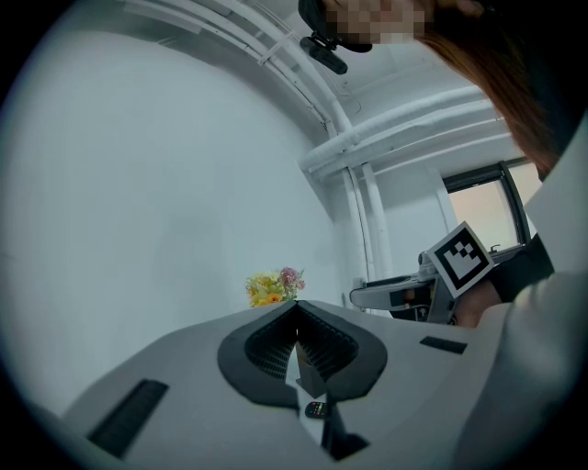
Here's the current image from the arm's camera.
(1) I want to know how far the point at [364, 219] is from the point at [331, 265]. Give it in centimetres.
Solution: 50.6 centimetres
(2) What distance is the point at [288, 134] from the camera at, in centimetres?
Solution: 115.2 centimetres
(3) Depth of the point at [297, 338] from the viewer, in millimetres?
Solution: 99 millimetres
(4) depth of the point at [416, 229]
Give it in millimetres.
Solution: 925 millimetres
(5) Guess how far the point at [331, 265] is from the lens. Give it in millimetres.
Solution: 1242 millimetres
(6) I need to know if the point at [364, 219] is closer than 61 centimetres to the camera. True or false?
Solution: false
